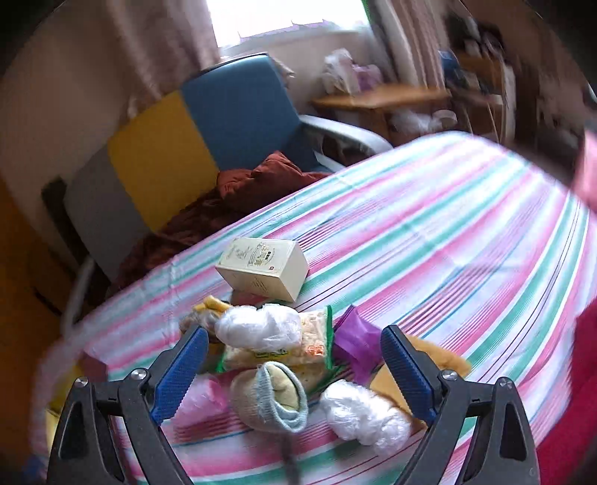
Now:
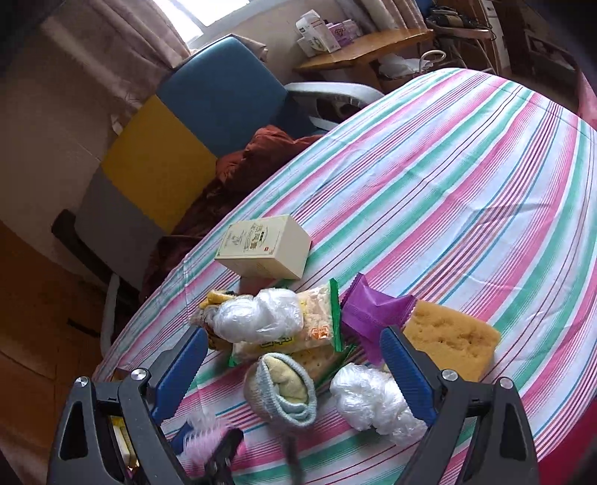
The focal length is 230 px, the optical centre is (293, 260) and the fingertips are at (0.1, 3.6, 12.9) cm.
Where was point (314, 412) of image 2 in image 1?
[305, 420]
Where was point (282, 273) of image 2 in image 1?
[279, 293]
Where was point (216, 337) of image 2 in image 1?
[213, 341]
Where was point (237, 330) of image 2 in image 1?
[244, 336]
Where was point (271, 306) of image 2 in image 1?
[278, 320]
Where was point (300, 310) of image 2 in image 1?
[300, 328]
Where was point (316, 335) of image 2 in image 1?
[312, 352]
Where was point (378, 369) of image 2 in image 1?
[366, 387]
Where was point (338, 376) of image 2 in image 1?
[330, 390]
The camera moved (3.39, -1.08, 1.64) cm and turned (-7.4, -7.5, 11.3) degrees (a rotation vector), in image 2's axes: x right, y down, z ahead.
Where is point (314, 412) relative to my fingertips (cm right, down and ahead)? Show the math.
Same point in image 1: (305, 420)
Lens distortion: too large to triangulate
Depth ≈ 13.1 cm
Right of the camera ≈ 1.5 cm
Down from the camera ≈ 10.3 cm
From the fingertips = (right, down, depth) − fingertips = (1.5, 10.3, 13.1) − (0.1, 3.6, 12.9) = (1.4, 6.7, 0.2) cm
If I closed now, would that point be between the fingertips? no
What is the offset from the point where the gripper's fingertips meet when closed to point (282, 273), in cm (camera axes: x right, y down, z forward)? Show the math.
Same point in image 1: (279, 293)
Lens distortion: small
Without the rotation = (279, 293) rotated by (7.4, 7.5, -11.3) degrees = (313, 262)
Disparity in x = 313 − 282 = 31 px
Pixels from centre = 313 − 293 = 20 px
Depth = (focal length × move right − pixels from centre × move ahead) / disparity = (230 × 3.39 − 20 × 1.64) / 31 = (779.7 − 32.8) / 31 = 746.9 / 31 = 24.1 cm
Right of the camera = (x − centre x) × depth / focal length = (282 − 293) × 24.1 / 230 = -1.2 cm
Down from the camera = (y − centre y) × depth / focal length = (273 − 260) × 24.1 / 230 = 1.4 cm
From the fingertips = (right, down, depth) − fingertips = (-1.2, 1.4, 24.1) − (0.1, 3.6, 12.9) = (-1.3, -2.2, 11.2) cm
If I closed now, would that point be between the fingertips? no
